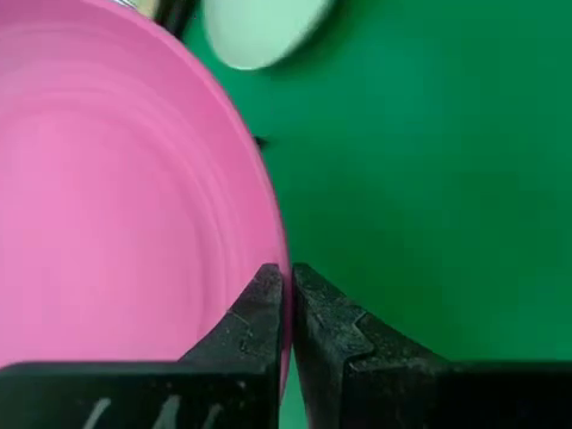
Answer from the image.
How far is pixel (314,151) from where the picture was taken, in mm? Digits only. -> 321
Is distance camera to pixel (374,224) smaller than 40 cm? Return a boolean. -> True
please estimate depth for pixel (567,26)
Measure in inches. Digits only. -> 8.0
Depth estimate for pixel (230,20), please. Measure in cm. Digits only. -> 37.8
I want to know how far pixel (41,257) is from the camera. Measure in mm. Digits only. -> 144
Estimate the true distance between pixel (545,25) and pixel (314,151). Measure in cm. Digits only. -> 16.4
